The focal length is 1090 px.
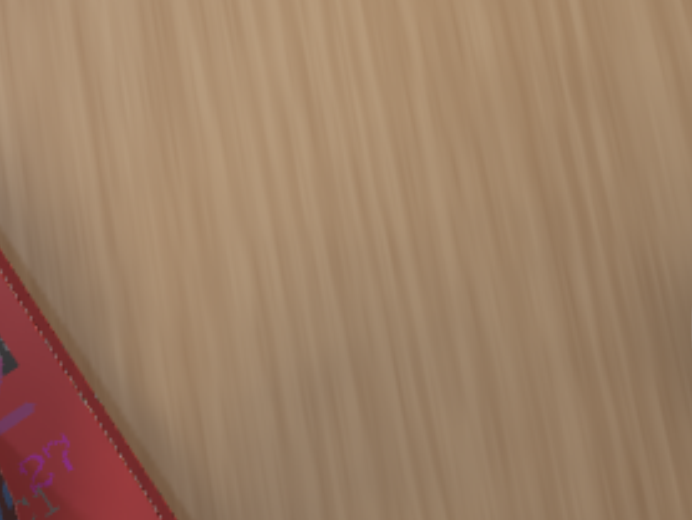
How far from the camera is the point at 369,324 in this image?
0.17 metres

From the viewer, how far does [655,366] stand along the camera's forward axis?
0.17 m

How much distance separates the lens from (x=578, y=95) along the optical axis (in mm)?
173

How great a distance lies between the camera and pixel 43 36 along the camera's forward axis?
17.7cm

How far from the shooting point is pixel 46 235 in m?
0.17

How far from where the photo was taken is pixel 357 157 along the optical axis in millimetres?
173
